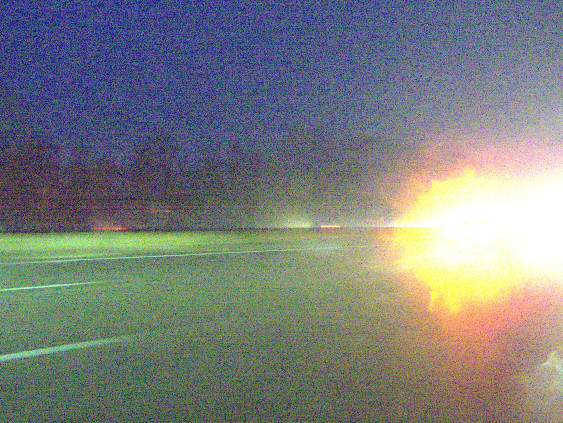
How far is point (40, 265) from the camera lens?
869 centimetres

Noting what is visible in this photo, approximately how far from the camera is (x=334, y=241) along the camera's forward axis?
17.3 m

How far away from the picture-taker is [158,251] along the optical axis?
40.8ft

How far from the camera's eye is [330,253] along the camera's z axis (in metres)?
12.8

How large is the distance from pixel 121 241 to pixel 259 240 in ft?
18.5

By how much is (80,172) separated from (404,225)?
105 ft

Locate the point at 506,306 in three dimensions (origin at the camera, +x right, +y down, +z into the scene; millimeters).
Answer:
(3809, 1546, 6059)

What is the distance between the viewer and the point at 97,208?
35.0 metres

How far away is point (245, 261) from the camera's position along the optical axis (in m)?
10.2

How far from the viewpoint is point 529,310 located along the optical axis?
5.89 meters

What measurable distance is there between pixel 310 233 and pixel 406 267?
7.11m

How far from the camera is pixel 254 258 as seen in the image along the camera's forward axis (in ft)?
36.1

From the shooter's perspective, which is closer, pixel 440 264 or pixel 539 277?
pixel 539 277

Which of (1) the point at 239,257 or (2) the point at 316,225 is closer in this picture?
(1) the point at 239,257

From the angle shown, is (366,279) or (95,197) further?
(95,197)

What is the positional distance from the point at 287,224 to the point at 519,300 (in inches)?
540

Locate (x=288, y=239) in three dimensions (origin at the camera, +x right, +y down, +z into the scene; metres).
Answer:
(0.29, 1.22, 15.95)

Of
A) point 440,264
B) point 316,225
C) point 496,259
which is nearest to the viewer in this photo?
point 440,264

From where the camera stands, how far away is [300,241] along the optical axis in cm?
1625

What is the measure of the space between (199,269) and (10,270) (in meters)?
4.39

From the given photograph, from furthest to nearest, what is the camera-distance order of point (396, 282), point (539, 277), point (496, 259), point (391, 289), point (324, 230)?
1. point (324, 230)
2. point (496, 259)
3. point (539, 277)
4. point (396, 282)
5. point (391, 289)

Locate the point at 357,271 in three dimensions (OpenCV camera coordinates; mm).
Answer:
(1925, 1481, 8953)

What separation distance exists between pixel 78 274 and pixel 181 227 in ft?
27.2
